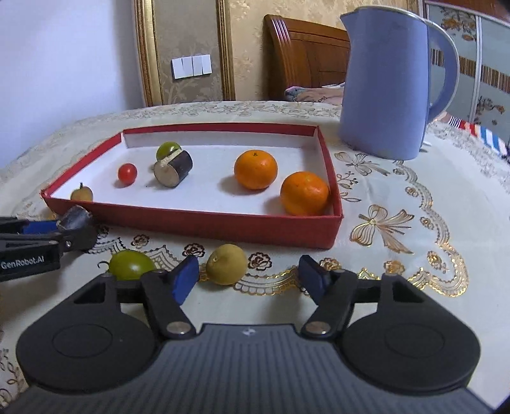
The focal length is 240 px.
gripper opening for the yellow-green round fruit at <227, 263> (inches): 1.0
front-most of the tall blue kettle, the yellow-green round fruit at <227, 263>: yellow-green round fruit
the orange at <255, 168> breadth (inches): 1.7
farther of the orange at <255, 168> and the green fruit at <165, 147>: green fruit
